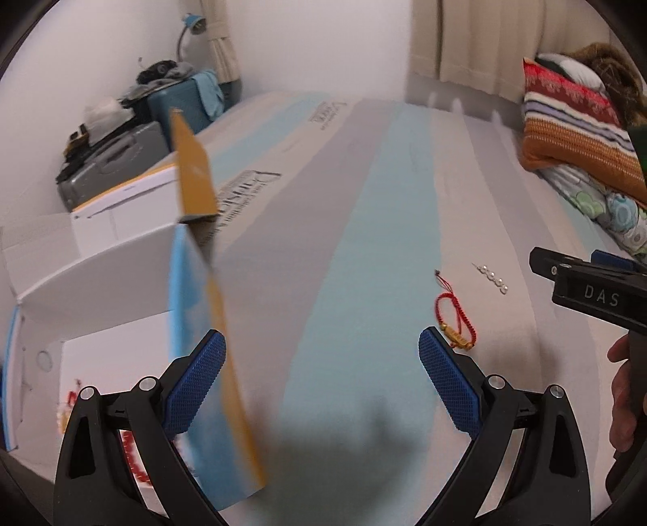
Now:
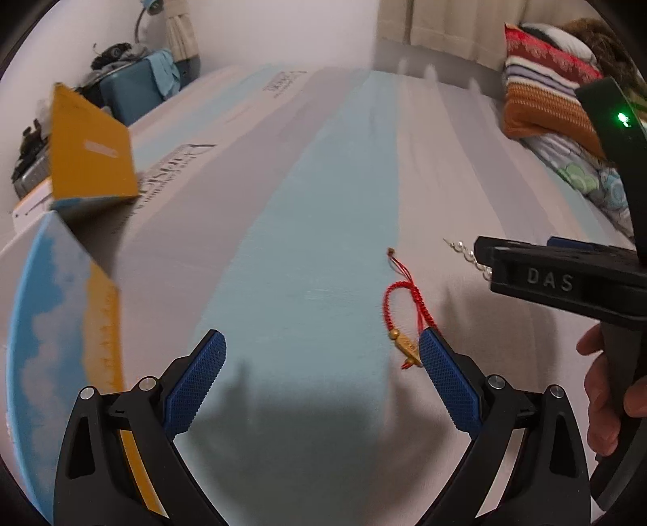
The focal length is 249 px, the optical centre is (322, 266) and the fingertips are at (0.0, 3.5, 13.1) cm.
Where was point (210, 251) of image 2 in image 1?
[304, 267]
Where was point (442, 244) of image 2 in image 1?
[472, 267]
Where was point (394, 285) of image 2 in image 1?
[442, 295]
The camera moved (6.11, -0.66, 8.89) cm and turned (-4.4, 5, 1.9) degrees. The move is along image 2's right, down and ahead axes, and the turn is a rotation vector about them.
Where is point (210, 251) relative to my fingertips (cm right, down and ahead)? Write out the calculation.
Match in image 1: (304, 267)
Lens distortion: too large to triangulate
Estimated depth ≈ 23.1 cm
Right of the camera ≈ -11.1 cm
Down from the camera ≈ -1.5 cm
Offset = (right, down, depth) - fingertips = (-11.1, -1.5, 23.1) - (0.0, 3.5, 13.1) = (-11.1, -5.0, 10.0) cm
Would the fingertips close on that exact spot? no
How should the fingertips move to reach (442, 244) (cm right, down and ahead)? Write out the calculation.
Match in image 1: (472, 267)
Lens distortion: too large to triangulate
Estimated depth ≈ 24.0 cm
Right of the camera ≈ 12.7 cm
Down from the camera ≈ -2.3 cm
Offset = (right, down, depth) - fingertips = (12.7, -2.3, 24.0) - (0.0, 3.5, 13.1) = (12.7, -5.8, 10.9) cm
Would the fingertips close on that exact spot? no
